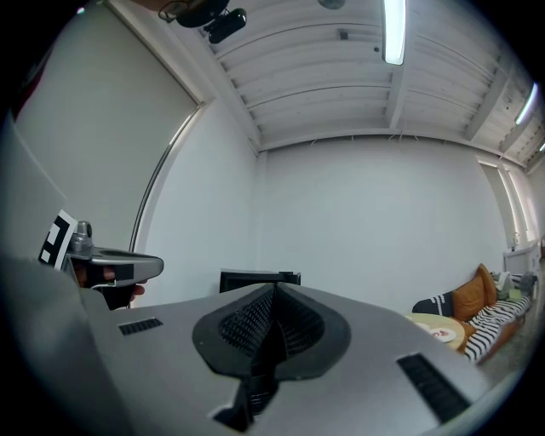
Q1. Does the camera see the point at 191,283 from a shorter distance than the point at 255,145?
A1. yes

Q2. What's the as-the-crow-flies distance from the point at 255,145 to the point at 266,128?
A2. 0.32 m

Q3. Looking at this photo, what's the depth of the point at 266,128?
A3. 1.79 m

Q4. Which has the lower depth value, the point at 245,109 or the point at 390,189?
A4. the point at 390,189

Q5. Depth to the point at 241,107, please.
A5. 1.34 m

Q6. So how far is the point at 340,273 from the point at 390,189?
A6. 1.18 m

